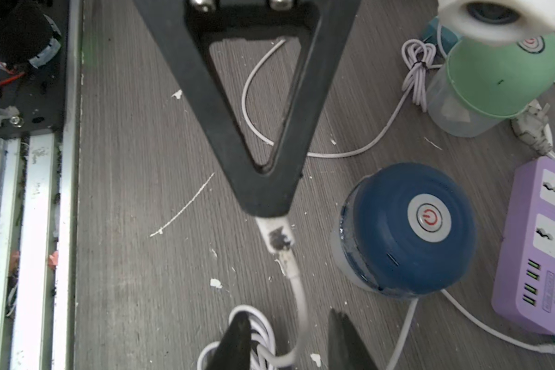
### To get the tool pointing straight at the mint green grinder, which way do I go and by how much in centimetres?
right 17.1 centimeters, up 1.2 centimeters

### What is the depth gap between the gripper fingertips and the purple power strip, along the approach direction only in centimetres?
15.6 centimeters

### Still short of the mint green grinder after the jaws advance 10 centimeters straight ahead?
yes

